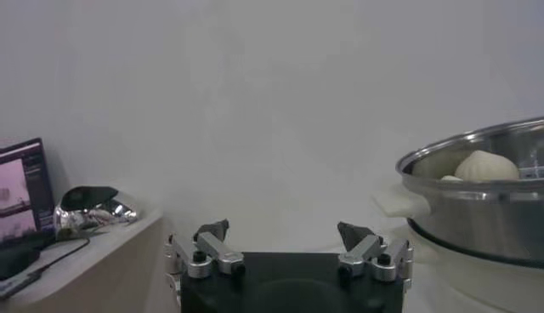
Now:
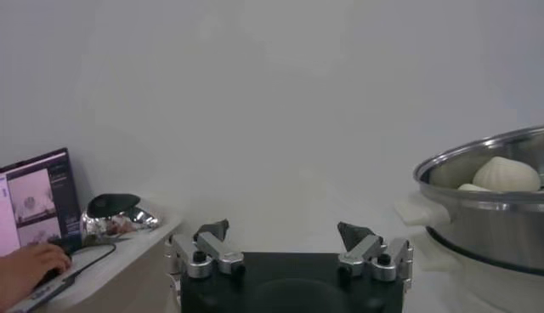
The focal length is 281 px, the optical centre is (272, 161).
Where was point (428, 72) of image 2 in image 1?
[413, 67]
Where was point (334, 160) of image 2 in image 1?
[318, 154]
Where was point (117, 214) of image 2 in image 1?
[94, 207]
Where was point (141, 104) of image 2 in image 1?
[121, 93]
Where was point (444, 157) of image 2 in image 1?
[427, 151]
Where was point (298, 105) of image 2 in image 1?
[283, 97]
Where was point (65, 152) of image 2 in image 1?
[39, 143]
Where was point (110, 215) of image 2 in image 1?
[86, 208]
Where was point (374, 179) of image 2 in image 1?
[358, 174]
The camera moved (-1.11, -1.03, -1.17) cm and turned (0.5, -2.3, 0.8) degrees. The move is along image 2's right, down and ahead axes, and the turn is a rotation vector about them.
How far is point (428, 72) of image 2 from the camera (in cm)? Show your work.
Match in image 1: (413, 67)
Lens distortion: small
Without the rotation = (413, 67) rotated by (-0.5, 2.3, -0.8) degrees = (426, 66)
Shift in y = 66 - 72 = -6 px, too small to triangulate
Depth by eye ~ 60.8 cm
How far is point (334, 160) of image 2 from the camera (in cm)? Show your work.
Match in image 1: (318, 154)
Lens distortion: small
Without the rotation = (318, 154) rotated by (-0.5, 2.3, -0.8) degrees = (330, 156)
Shift in x = 330 - 334 = -4 px, too small to triangulate
Depth by eye ~ 64.3 cm
